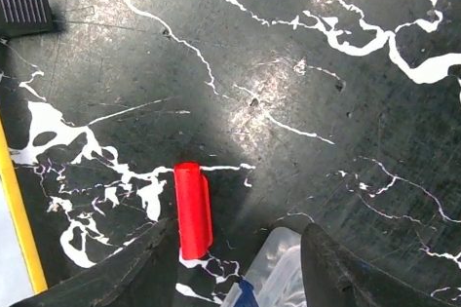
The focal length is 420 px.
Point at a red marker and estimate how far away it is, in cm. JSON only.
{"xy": [190, 180], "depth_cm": 17.7}
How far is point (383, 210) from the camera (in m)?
0.211
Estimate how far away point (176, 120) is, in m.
0.178
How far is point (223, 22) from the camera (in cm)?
17.1
